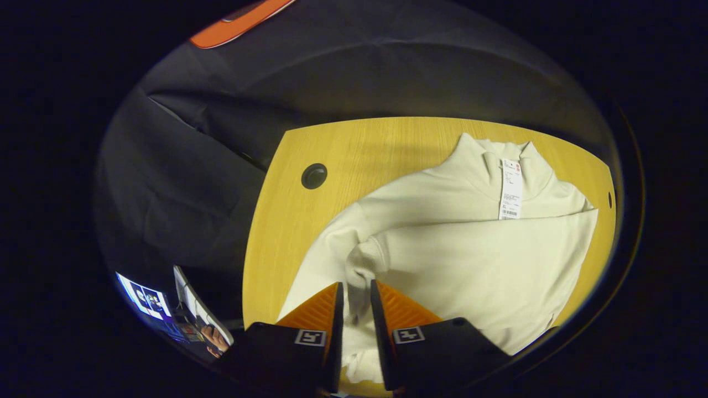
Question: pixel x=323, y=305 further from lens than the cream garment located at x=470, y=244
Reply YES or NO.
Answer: NO

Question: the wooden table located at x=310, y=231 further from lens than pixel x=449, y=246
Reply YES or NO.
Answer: YES

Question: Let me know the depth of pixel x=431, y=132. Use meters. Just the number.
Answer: 0.284

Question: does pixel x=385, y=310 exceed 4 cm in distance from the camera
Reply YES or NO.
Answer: YES

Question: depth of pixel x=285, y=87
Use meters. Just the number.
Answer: 0.268

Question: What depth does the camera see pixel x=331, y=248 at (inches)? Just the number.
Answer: 10.2

